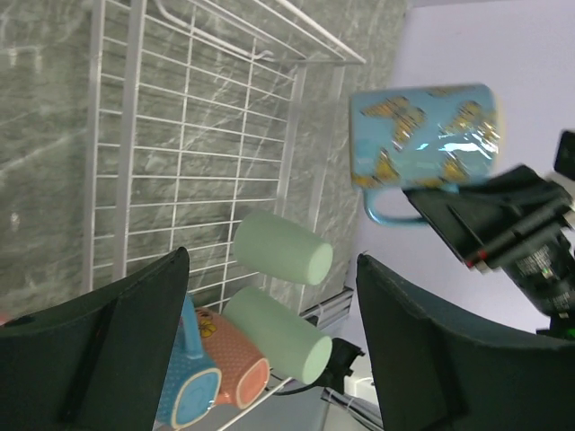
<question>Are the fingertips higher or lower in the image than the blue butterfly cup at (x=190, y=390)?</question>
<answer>Higher</answer>
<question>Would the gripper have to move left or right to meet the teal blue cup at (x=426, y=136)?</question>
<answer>Right</answer>
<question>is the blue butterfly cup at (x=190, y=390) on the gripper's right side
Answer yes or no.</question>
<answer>No</answer>
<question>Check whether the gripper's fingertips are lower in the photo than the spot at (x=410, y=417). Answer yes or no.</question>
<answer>No</answer>
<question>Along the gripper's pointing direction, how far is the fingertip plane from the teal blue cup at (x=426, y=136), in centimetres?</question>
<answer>14.2 centimetres</answer>
